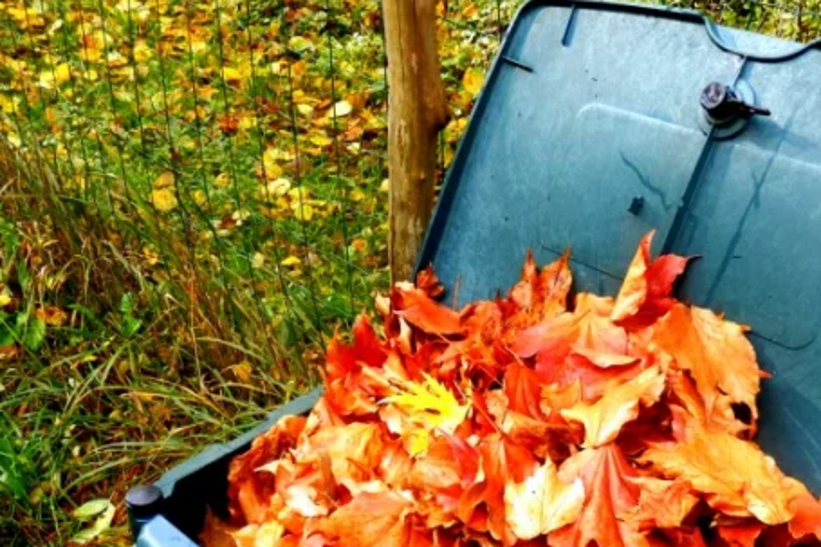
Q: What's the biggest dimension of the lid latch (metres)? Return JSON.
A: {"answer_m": 0.08}
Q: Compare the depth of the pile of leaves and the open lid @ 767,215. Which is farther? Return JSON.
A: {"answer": "open lid"}
